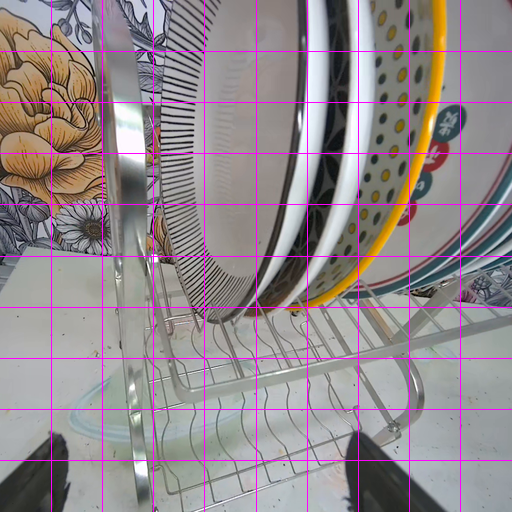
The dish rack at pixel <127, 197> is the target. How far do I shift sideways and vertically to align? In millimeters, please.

33 millimetres left, 54 millimetres up

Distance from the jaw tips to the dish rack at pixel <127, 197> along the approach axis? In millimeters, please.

74 millimetres

